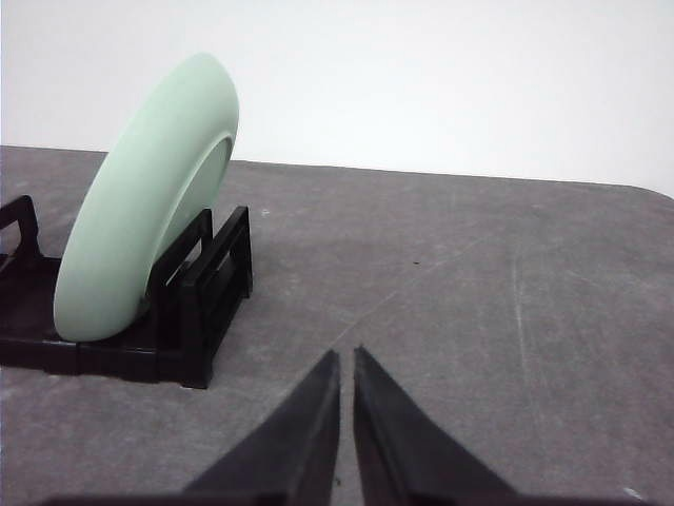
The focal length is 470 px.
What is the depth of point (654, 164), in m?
0.69
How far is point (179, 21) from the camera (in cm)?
64.2
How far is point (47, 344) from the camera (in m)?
0.30
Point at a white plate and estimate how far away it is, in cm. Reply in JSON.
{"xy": [162, 173], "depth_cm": 23.5}
